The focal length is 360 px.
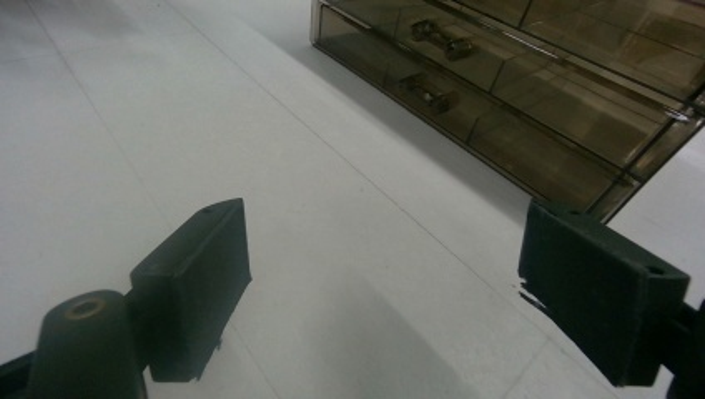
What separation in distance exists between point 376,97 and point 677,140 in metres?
0.158

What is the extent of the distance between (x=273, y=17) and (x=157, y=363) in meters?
0.312

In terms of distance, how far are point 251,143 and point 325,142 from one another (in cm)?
4.0

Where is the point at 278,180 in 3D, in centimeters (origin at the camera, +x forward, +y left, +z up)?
(17.9, 3.6, 0.9)

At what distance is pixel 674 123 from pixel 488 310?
100 mm

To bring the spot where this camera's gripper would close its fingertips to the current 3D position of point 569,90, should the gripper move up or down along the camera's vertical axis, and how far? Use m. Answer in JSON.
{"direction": "up", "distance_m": 0.054}

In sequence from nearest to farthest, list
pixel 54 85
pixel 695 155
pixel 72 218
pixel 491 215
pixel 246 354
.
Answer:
pixel 246 354, pixel 72 218, pixel 491 215, pixel 54 85, pixel 695 155

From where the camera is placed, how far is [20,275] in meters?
0.130

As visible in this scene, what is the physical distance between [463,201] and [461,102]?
59 millimetres

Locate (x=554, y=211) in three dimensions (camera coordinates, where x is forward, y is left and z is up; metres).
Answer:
(0.088, -0.050, -0.003)

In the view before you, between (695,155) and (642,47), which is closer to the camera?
(642,47)

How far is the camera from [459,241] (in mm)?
167

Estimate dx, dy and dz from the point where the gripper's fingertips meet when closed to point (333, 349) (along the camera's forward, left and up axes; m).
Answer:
(0.014, 0.015, -0.046)

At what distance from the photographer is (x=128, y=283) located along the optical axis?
0.435ft

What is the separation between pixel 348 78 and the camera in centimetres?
25.5

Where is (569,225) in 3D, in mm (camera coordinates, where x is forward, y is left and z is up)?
(81, -49, -6)

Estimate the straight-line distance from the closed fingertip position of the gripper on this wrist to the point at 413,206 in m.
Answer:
0.069

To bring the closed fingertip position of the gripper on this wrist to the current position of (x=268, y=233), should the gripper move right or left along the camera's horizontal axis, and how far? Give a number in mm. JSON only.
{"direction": "left", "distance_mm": 45}

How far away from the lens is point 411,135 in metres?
0.219

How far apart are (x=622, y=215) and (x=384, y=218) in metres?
0.132

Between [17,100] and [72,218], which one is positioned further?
[17,100]

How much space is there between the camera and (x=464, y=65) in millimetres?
192

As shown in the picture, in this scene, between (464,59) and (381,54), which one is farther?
(381,54)

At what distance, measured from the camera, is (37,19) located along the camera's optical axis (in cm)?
25.4

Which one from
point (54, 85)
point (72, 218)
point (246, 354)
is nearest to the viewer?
point (246, 354)

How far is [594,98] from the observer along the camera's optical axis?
0.502 ft

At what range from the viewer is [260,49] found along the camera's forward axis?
0.885 ft
